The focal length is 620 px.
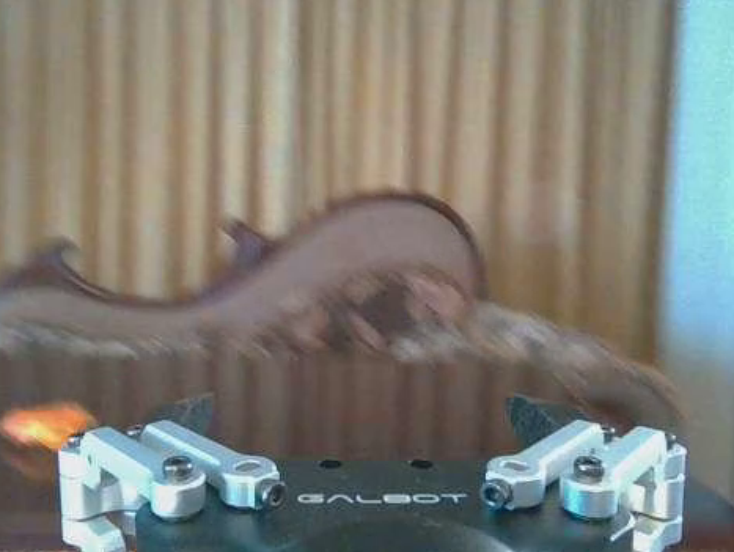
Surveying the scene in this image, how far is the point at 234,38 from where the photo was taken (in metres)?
2.388

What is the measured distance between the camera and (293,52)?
2409 millimetres

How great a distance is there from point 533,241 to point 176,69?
1.620 meters

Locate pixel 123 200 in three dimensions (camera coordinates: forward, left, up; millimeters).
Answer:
(2413, 979, 303)

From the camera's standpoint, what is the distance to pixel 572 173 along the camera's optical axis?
259.9 centimetres

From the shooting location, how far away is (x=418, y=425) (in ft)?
1.883

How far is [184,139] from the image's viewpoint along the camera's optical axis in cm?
241.1

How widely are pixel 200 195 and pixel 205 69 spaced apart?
0.499 meters

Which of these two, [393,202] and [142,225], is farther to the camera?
[142,225]

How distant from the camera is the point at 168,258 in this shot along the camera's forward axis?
2455 millimetres

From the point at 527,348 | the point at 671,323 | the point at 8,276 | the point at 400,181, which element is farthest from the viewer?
the point at 400,181

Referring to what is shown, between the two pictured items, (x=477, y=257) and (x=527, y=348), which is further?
(x=477, y=257)

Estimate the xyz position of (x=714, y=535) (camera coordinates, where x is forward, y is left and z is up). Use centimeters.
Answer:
(42.9, -23.4, -17.5)

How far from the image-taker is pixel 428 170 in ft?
8.385

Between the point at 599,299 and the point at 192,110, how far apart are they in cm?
187.2

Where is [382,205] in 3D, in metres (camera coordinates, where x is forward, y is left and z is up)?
(1.986, -0.049, 0.228)

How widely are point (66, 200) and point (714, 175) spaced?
91.99 inches

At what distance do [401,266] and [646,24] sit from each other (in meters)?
1.704

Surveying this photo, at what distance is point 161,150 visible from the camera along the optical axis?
2.406 metres

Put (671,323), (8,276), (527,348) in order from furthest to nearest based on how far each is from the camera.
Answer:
(671,323) > (8,276) > (527,348)

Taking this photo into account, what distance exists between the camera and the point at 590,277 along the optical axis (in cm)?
267.4

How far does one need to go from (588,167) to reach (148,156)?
1.816m
